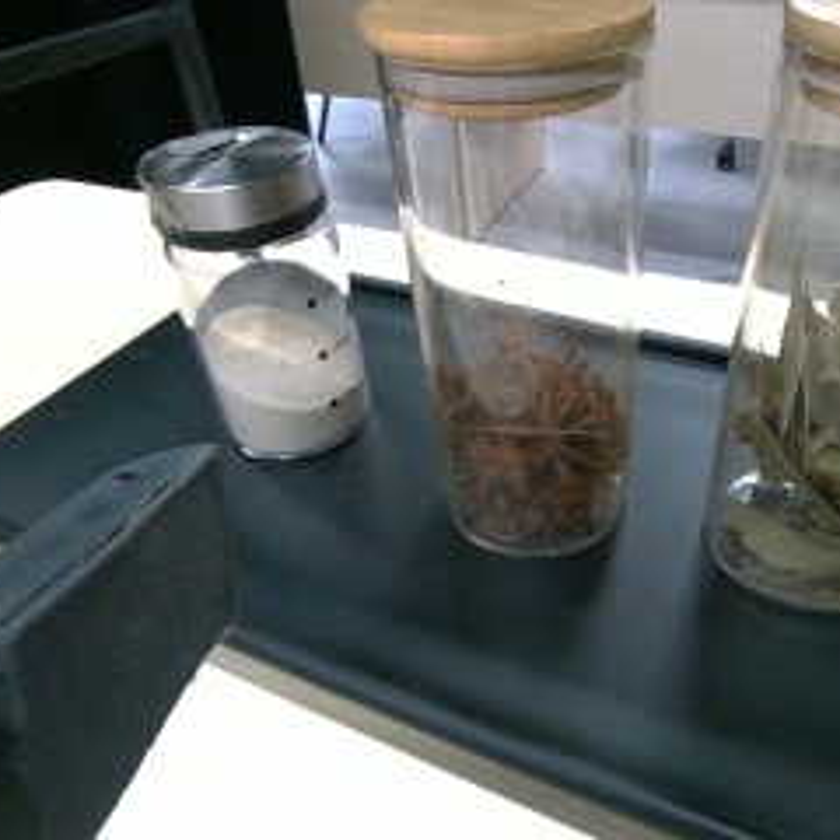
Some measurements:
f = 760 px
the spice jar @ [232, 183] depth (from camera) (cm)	22.5
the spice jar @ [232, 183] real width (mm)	57
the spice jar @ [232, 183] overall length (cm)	11.6
